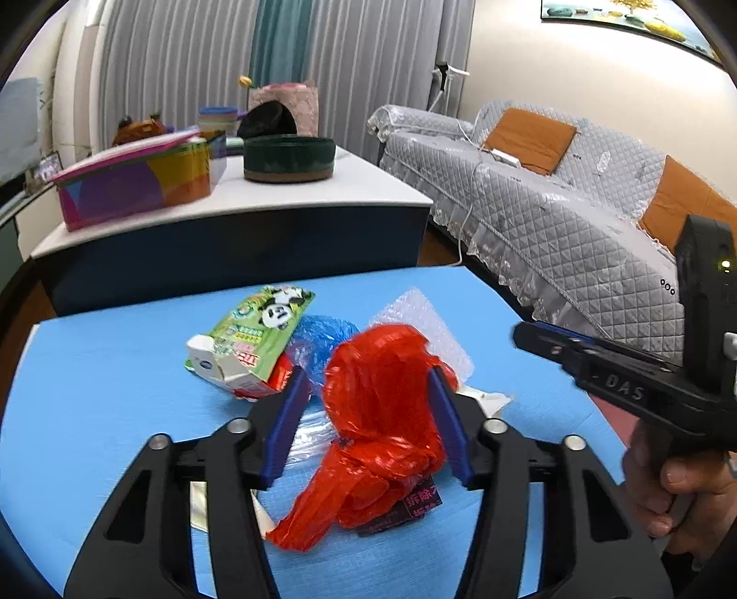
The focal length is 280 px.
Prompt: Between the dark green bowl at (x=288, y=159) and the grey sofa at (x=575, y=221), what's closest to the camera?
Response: The dark green bowl

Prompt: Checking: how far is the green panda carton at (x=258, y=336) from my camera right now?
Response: Around 240 mm

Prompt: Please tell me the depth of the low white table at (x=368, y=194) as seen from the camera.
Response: Around 353 mm

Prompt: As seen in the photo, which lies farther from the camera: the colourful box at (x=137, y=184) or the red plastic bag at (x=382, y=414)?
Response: The colourful box

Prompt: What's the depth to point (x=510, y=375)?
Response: Around 266 mm

